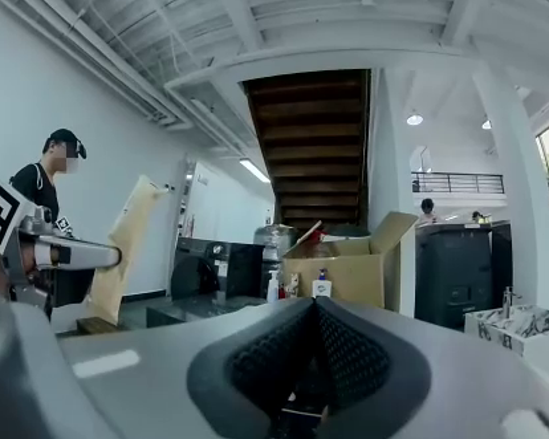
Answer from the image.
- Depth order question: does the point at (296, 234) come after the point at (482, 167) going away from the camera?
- Nope.
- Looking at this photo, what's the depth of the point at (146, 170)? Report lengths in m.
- 2.40 m.
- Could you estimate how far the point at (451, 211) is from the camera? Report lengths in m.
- 4.19 m.
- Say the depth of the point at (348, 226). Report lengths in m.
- 1.88 m.
